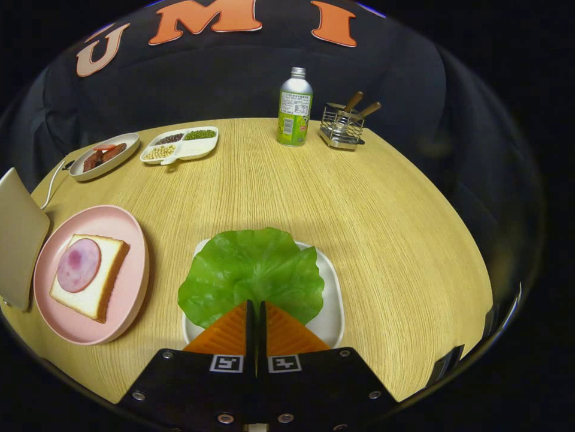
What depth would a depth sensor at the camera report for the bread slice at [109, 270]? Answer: 12.1 cm
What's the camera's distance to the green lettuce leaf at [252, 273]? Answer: 14.6 cm
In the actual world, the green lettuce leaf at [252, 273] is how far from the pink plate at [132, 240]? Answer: 14.1 cm
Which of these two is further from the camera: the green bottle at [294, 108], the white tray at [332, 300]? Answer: The green bottle
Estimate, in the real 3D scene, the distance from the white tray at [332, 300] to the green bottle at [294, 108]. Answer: 34.9 cm
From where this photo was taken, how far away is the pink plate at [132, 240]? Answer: 16.2 cm
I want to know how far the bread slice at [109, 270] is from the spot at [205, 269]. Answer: 10.5 cm
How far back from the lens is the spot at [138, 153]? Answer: 32.2 cm
